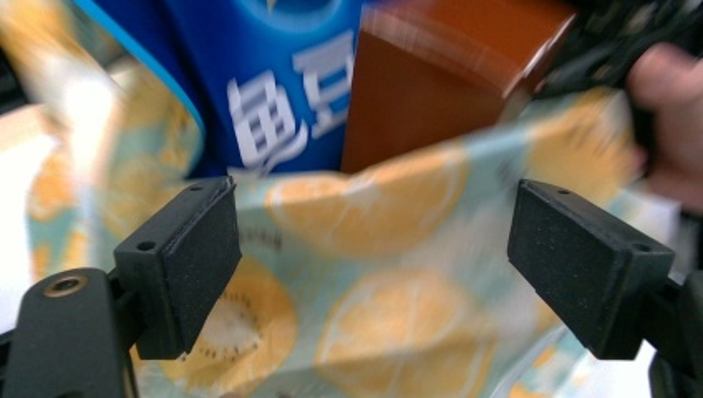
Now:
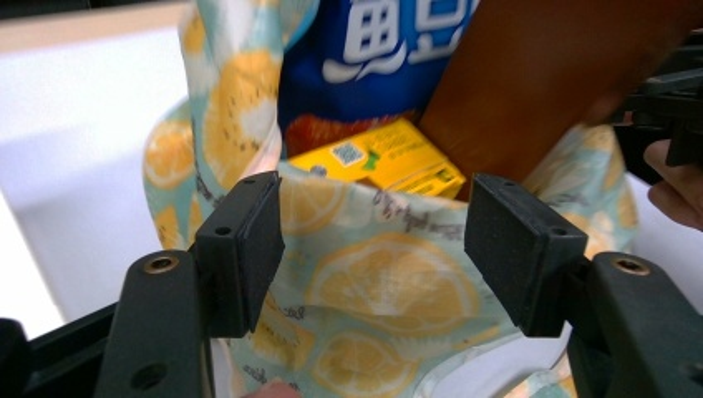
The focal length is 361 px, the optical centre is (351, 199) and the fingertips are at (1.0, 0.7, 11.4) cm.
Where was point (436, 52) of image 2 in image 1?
[338, 117]
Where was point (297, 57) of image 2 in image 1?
[201, 169]
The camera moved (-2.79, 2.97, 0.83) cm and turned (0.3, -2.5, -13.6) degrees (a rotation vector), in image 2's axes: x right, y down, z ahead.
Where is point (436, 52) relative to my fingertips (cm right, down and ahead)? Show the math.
Match in image 1: (338, 117)
Lens distortion: small
Without the rotation = (338, 117) rotated by (-0.3, 2.5, 13.6) degrees = (373, 120)
Disparity in y = 120 - 52 = 68 px
Pixels from centre = 120 - 199 = -79 px
Depth = (focal length * move down - pixels from centre * move ahead) / disparity = (361 * 2.97 - (-79) * 0.83) / 68 = (1072.17 - (-65.57)) / 68 = 1137.74 / 68 = 16.7 cm
Right of the camera = (x - centre x) * depth / focal length = (436 - 351) * 16.7 / 361 = 3.9 cm
Down from the camera = (y - centre y) * depth / focal length = (52 - 199) * 16.7 / 361 = -6.8 cm
Offset = (right, down, depth) - fingertips = (3.9, -6.8, 16.7) - (1.0, 0.7, 11.4) = (2.9, -7.5, 5.3) cm
If I closed now, would that point be between the fingertips? no
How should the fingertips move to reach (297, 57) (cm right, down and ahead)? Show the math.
Match in image 1: (201, 169)
Lens distortion: small
Without the rotation = (201, 169) rotated by (-0.3, 2.5, 13.6) degrees = (230, 139)
Disparity in y = 139 - 57 = 82 px
Pixels from centre = 139 - 199 = -60 px
Depth = (focal length * move down - pixels from centre * move ahead) / disparity = (361 * 2.97 - (-60) * 0.83) / 82 = (1072.17 - (-49.8)) / 82 = 1121.97 / 82 = 13.7 cm
Right of the camera = (x - centre x) * depth / focal length = (297 - 351) * 13.7 / 361 = -2.0 cm
Down from the camera = (y - centre y) * depth / focal length = (57 - 199) * 13.7 / 361 = -5.4 cm
Offset = (right, down, depth) - fingertips = (-2.0, -5.4, 13.7) - (1.0, 0.7, 11.4) = (-3.0, -6.1, 2.3) cm
If I closed now, would that point be between the fingertips? no
